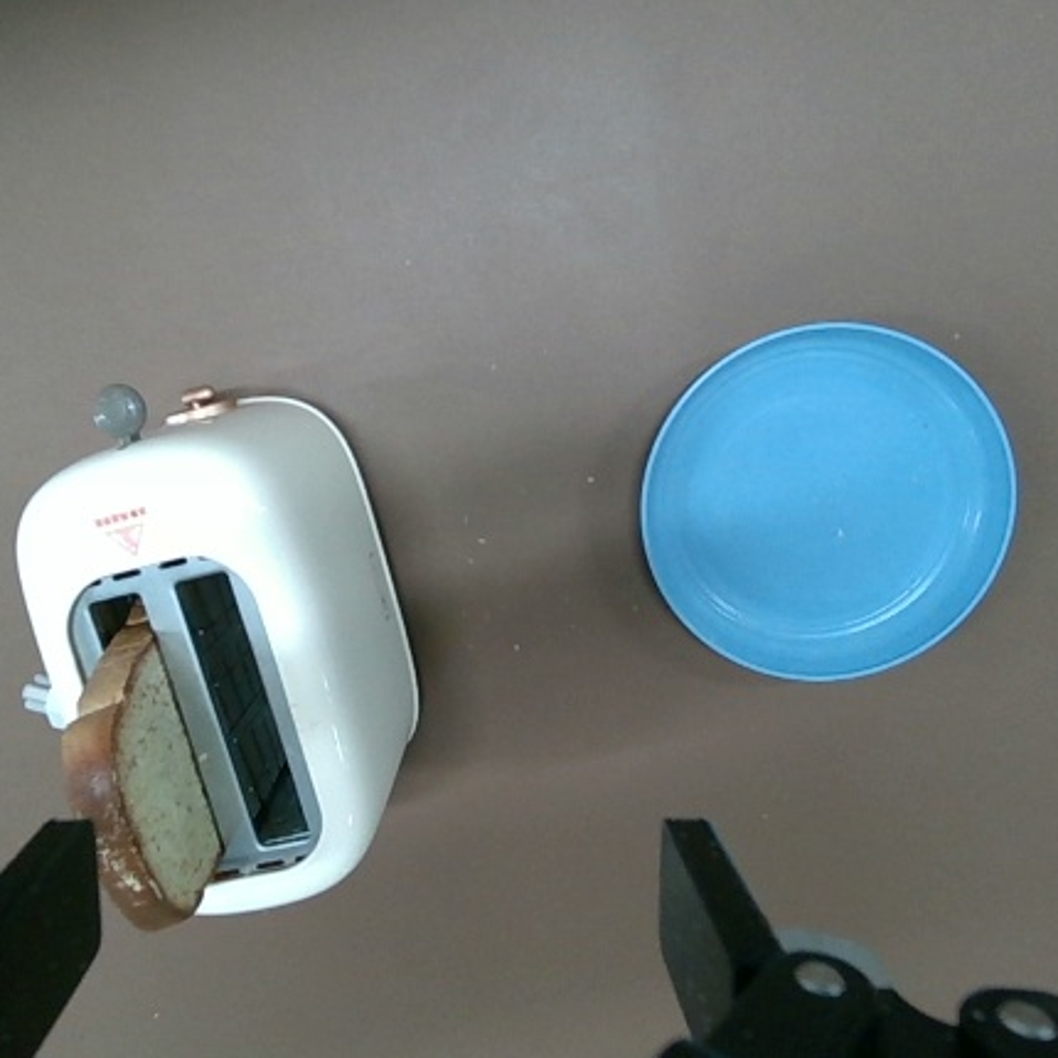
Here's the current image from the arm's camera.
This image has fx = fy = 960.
Carrying the blue plate located at (832,473) to the bread slice located at (131,773) means a horizontal move to the left in the frame.
compared to the toaster located at (230,522), the blue plate located at (832,473) is more to the right in this shot.
Along the image's vertical axis, the bread slice located at (131,773) is displaced from the toaster located at (230,522) in this direction: down.
